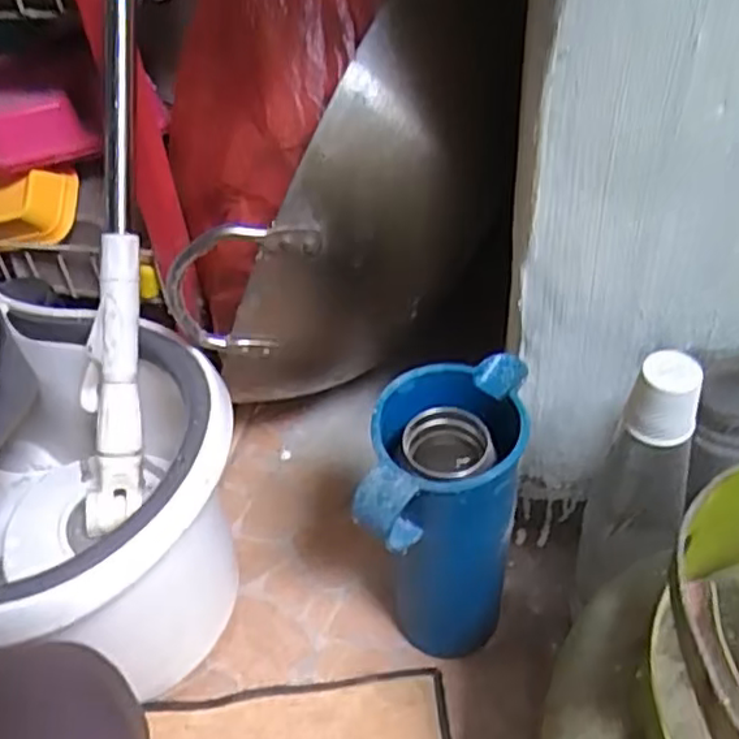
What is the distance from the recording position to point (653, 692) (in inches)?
14.75

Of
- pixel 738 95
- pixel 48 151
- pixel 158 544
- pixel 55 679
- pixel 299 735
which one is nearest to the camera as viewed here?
pixel 55 679

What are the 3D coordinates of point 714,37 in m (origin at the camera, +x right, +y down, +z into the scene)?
(0.163, -0.157, 0.366)

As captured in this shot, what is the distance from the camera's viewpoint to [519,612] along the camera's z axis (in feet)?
2.07

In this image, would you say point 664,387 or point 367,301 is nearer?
point 664,387

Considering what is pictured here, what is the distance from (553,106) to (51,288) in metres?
0.55

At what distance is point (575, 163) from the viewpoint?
1.379 ft

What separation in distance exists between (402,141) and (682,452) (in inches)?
10.51

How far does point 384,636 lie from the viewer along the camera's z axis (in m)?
0.61

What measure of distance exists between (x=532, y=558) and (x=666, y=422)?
0.27m

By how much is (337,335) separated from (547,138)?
238 millimetres

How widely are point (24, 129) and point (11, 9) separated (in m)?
0.12

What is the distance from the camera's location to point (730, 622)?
40.3 cm

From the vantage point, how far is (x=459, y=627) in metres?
0.58

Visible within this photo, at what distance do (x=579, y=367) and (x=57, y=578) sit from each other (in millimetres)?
348

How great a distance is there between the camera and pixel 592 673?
40.5cm

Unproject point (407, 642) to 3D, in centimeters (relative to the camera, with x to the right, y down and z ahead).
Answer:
(2.9, 20.9, 60.2)

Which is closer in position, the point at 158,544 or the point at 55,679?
the point at 55,679

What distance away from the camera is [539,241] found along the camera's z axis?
462 mm

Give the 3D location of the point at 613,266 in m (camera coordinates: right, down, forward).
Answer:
(0.145, -0.062, 0.463)

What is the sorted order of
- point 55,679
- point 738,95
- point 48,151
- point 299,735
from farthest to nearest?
1. point 48,151
2. point 299,735
3. point 738,95
4. point 55,679

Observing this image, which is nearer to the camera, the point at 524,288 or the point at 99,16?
the point at 524,288

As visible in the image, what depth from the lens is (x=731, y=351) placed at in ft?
1.60
